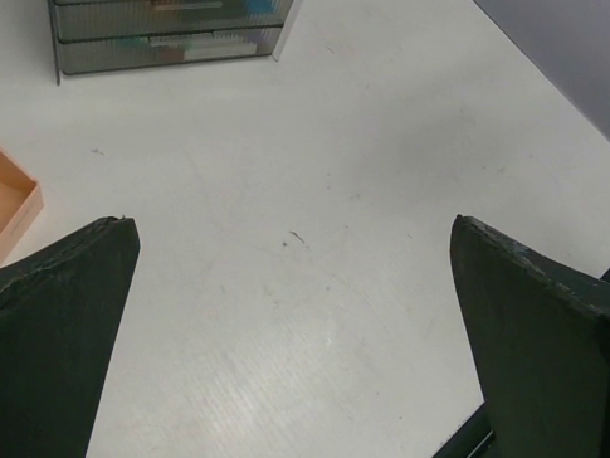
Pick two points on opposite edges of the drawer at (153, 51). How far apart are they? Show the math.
Real size: about 23.6 cm
Opposite edges: (59, 58), (276, 42)
Apparent size = sqrt((276 - 59)^2 + (58 - 42)^2) = 218 px
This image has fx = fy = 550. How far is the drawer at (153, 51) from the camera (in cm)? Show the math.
Depth = focal length * real size / apparent size = 550 * 23.6 / 218 = 59.5 cm
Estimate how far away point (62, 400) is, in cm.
10.5
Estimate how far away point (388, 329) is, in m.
0.535
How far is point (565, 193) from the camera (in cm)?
69.7
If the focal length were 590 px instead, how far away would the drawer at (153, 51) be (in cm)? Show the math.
Depth = focal length * real size / apparent size = 590 * 23.6 / 218 = 63.9 cm
